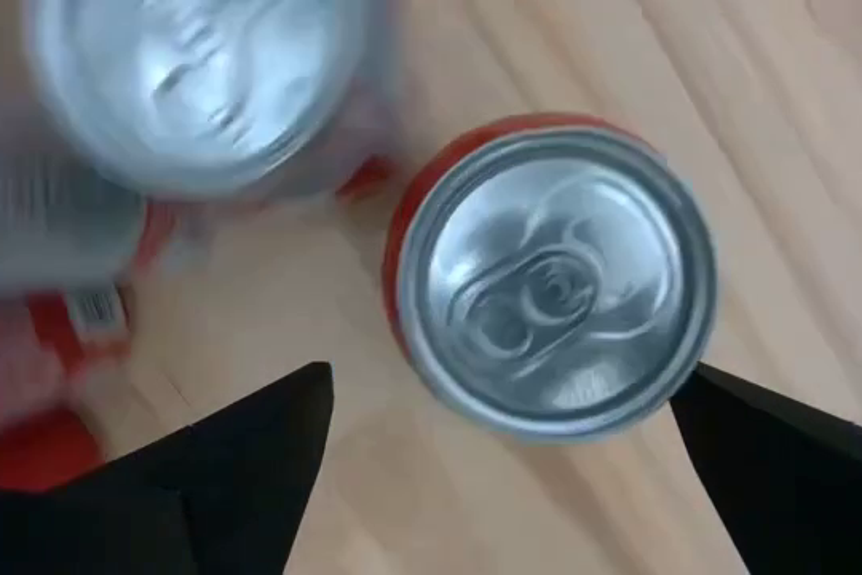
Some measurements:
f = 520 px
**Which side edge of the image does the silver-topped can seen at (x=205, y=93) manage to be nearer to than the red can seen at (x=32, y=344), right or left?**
Right.

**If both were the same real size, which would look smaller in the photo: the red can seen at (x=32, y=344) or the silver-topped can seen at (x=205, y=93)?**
The red can.

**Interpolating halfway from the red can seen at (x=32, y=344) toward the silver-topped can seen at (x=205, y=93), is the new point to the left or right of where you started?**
Right.

